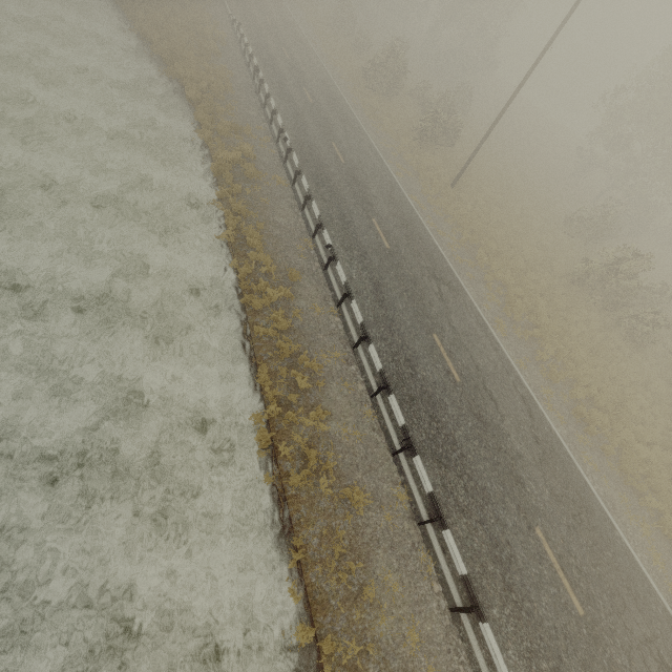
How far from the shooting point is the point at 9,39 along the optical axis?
17672 millimetres

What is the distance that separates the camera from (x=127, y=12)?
2278 centimetres

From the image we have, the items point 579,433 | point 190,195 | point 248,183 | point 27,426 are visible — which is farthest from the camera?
point 248,183

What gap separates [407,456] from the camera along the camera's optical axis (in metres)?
10.6

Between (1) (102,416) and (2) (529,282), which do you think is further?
(2) (529,282)

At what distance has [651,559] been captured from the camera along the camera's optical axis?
1162cm

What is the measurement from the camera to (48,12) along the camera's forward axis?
20.5 m

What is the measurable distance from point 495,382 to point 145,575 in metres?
12.9

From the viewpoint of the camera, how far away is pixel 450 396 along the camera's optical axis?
12.5 metres

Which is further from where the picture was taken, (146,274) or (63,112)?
(63,112)

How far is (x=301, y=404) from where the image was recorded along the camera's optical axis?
420 inches

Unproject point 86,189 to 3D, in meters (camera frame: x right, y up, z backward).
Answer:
(-10.11, 5.94, -13.62)

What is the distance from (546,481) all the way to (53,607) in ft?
46.0

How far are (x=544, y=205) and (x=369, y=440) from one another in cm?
2730

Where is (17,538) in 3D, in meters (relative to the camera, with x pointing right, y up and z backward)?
(-6.94, -4.40, -7.31)

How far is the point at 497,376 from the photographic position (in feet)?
45.9

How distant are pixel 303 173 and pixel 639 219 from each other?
29.8 meters

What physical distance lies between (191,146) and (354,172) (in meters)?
8.91

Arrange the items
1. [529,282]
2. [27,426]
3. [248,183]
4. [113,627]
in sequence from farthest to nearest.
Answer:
1. [529,282]
2. [248,183]
3. [27,426]
4. [113,627]

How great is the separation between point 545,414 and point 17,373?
1796 cm

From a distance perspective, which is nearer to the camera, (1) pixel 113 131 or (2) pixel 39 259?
(2) pixel 39 259
